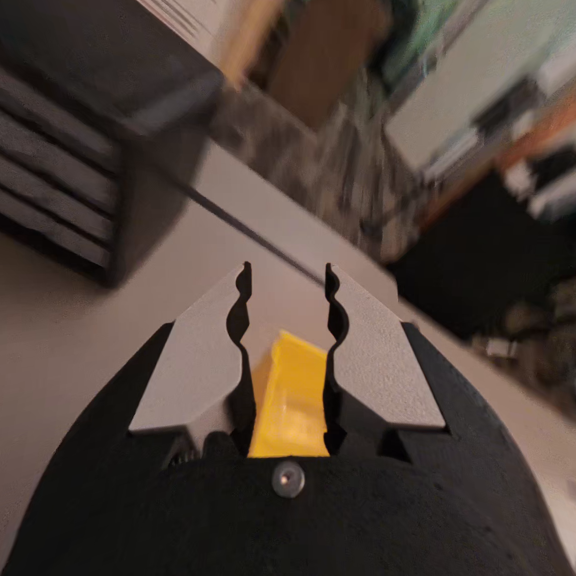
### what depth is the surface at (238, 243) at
46.9 cm.

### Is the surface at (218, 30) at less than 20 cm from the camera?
No.

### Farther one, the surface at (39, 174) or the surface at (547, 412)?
The surface at (547, 412).

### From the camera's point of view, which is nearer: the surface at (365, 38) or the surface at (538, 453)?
The surface at (538, 453).

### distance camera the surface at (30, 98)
17.2 cm.

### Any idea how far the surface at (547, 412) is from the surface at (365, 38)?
252.2 cm.

